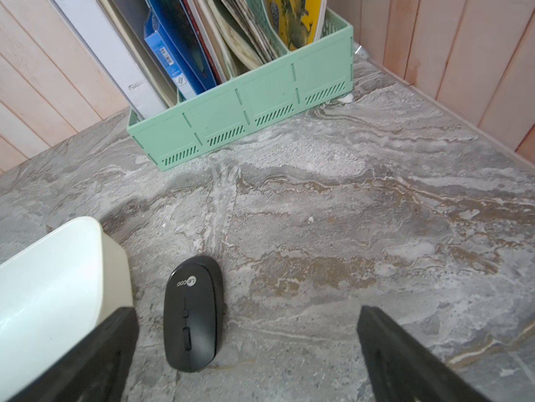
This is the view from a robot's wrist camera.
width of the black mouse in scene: 6.0 cm
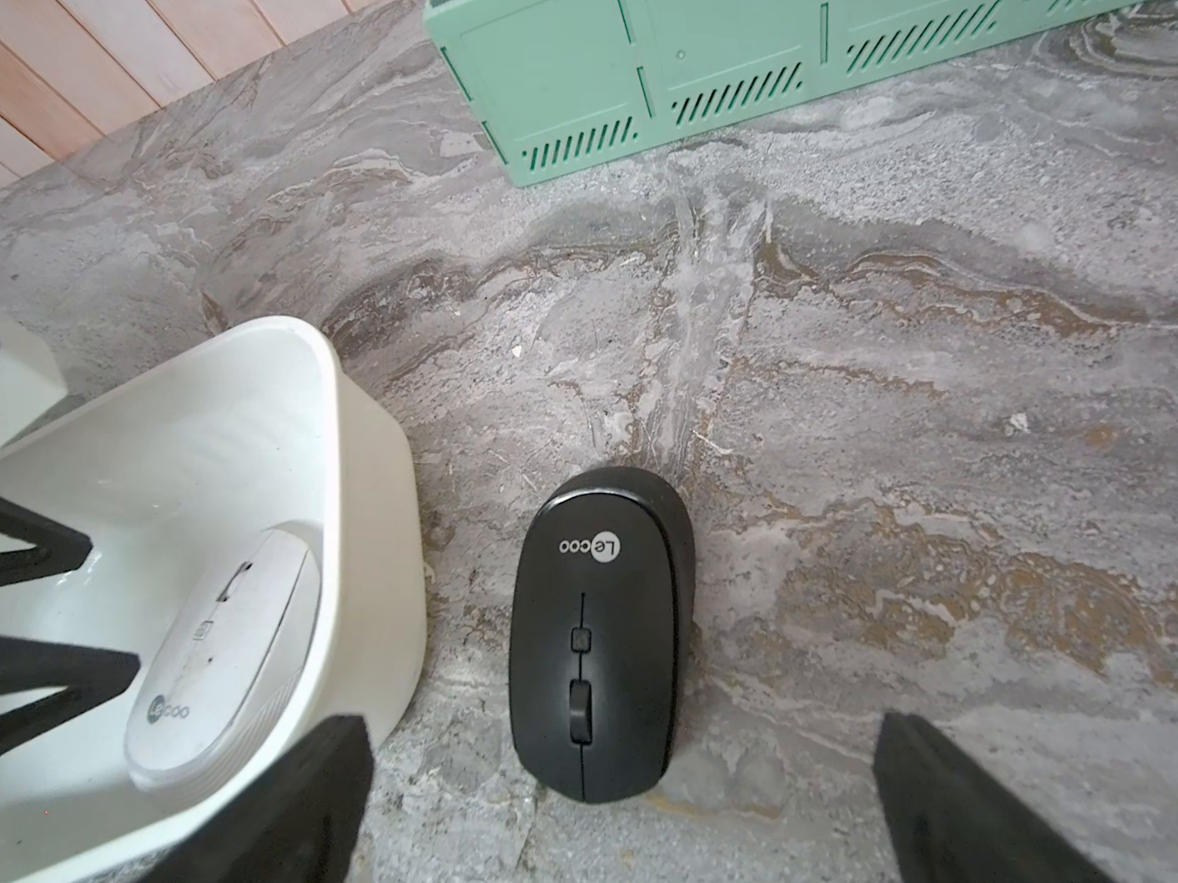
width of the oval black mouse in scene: 5.8 cm
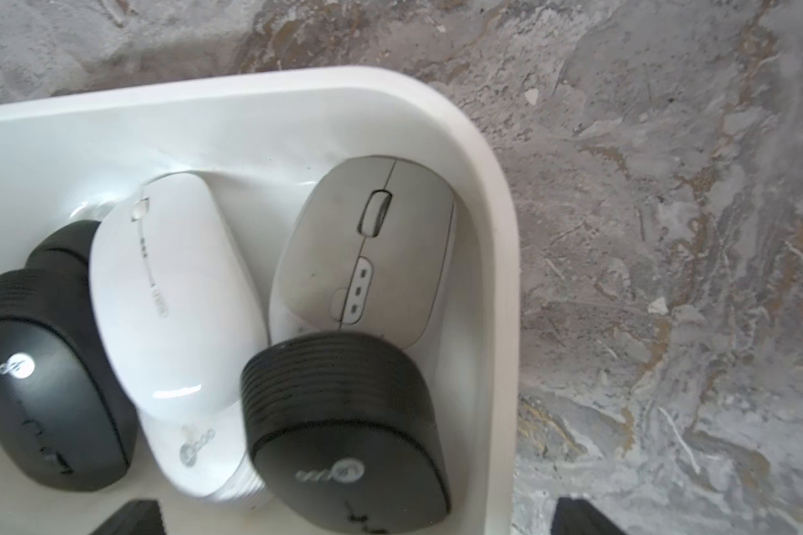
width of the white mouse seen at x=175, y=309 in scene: 5.7 cm
